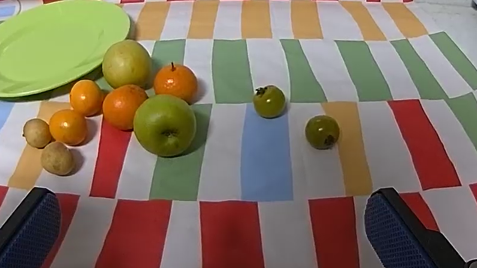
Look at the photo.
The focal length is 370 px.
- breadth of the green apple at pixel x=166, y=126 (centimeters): 4.8
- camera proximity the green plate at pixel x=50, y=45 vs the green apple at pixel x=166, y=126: green apple
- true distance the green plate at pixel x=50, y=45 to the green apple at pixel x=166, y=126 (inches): 9.9
